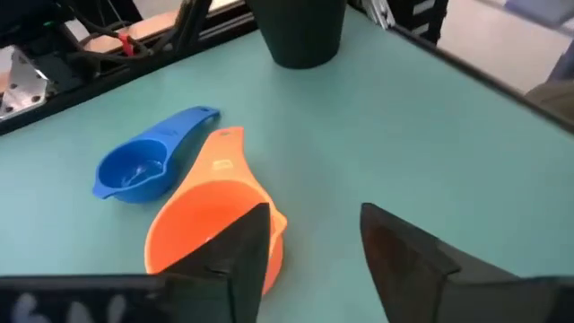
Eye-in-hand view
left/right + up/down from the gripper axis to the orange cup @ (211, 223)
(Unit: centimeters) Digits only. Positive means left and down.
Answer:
[+6.4, +5.2]
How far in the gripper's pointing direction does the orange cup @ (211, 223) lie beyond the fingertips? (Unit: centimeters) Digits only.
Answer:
7.8
